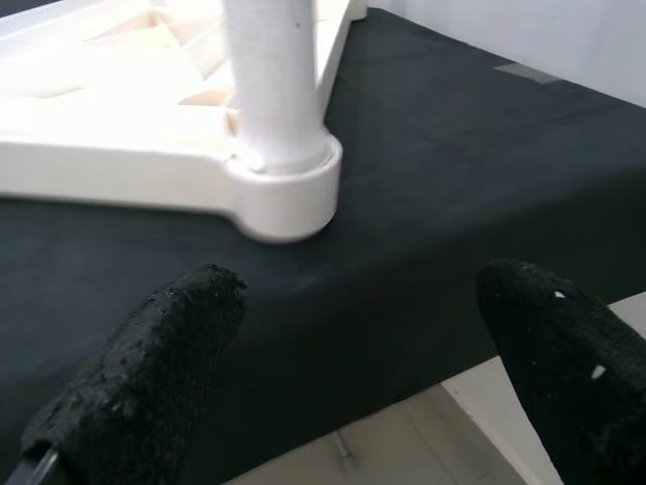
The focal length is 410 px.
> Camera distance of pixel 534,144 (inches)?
11.8 in
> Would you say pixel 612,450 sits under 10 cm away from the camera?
yes
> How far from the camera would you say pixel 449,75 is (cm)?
41.7 cm
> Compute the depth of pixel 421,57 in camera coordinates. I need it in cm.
46.5 cm
